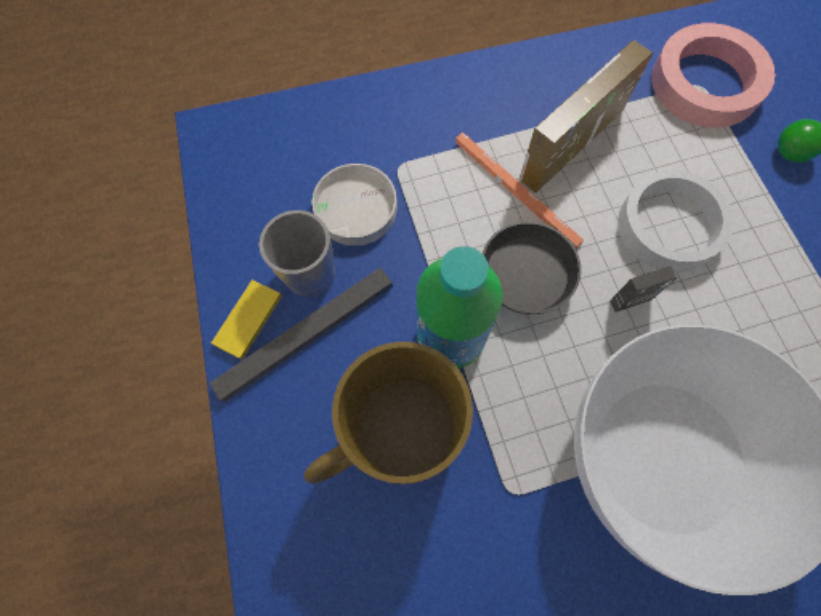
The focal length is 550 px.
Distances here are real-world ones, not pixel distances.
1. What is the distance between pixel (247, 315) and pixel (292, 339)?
0.049 m
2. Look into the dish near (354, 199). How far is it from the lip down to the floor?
0.014 m
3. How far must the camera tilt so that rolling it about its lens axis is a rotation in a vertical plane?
71°
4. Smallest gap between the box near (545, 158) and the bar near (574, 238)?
0.006 m
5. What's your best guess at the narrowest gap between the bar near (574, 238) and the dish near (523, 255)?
0.013 m
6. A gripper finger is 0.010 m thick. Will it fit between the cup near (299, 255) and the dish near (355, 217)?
yes
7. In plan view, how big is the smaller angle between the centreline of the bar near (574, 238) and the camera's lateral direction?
48°
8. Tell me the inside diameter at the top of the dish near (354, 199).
0.076 m
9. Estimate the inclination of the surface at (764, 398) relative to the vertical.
27°
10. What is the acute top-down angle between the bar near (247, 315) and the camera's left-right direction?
63°
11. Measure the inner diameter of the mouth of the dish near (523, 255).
0.083 m
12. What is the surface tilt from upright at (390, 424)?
90°
